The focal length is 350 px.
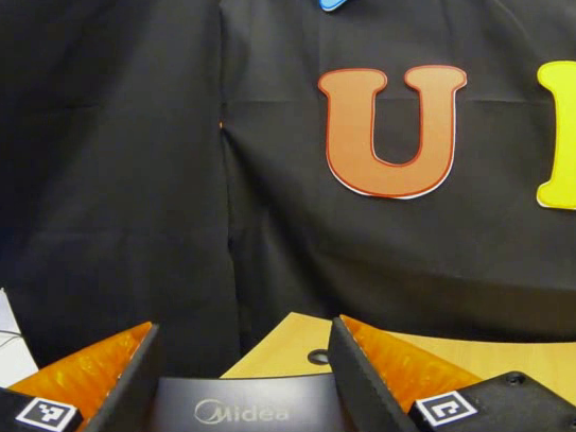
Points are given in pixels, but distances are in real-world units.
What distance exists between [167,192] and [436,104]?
62.4cm

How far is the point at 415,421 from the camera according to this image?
72mm

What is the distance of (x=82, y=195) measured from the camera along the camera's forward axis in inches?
26.30

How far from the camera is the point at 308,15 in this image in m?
0.618

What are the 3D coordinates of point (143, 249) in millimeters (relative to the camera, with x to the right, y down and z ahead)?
(-348, 100, 761)

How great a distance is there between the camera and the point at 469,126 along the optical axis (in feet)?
1.655

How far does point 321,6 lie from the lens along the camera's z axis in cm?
59.4

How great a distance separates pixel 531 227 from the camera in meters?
0.472

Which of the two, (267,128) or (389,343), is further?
(267,128)

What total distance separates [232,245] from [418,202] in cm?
50.5

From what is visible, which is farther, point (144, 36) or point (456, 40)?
point (144, 36)

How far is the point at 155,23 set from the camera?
0.630 metres

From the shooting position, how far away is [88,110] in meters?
0.613

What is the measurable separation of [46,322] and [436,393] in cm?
94.8

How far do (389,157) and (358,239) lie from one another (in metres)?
0.194

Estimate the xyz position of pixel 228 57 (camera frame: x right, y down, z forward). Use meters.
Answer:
(-0.140, -0.443, 0.736)

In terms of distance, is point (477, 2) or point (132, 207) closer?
point (477, 2)

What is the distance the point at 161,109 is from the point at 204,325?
2.214 feet

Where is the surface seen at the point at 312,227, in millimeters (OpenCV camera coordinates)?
(53, 29, 720)

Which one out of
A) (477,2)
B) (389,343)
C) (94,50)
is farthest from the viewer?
(94,50)

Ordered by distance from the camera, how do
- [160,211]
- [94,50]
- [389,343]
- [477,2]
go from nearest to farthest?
[389,343]
[477,2]
[94,50]
[160,211]

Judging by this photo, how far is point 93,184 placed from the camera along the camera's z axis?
67.0cm

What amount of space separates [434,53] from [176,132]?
0.595m
